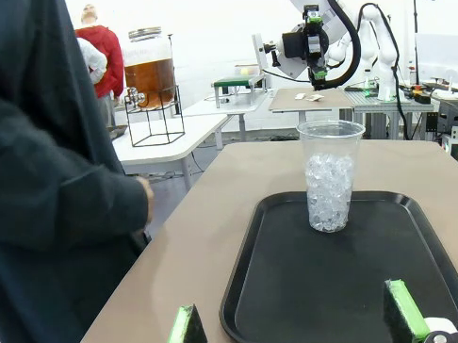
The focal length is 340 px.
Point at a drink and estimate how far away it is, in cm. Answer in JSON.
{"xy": [149, 73], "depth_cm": 94.3}
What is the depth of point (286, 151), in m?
0.844
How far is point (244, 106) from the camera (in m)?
2.430
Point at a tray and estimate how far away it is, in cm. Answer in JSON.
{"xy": [260, 276], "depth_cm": 41.0}
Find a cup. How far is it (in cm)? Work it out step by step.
Location: (330, 181)
Edges: (330, 121), (330, 232)
Size in the image = 232 − 121 = 111 px
Real size ≈ 15.9 cm
Distance from the camera = focal length × real size ÷ size in the image = 340 × 15.9 ÷ 111 = 48.7 cm
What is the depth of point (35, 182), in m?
0.309
